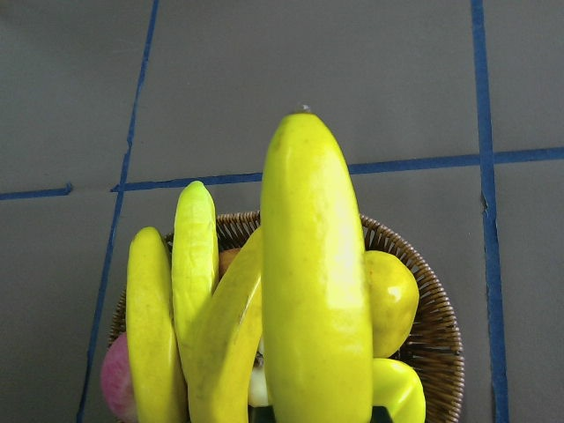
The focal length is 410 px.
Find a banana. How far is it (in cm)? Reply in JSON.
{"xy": [159, 387], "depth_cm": 28.9}
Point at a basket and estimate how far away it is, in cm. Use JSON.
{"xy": [432, 348], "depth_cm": 30.1}
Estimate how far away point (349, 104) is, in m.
0.410
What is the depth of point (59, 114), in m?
0.588
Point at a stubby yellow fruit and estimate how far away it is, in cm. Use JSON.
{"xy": [394, 291], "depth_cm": 27.3}
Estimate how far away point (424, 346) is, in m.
0.307
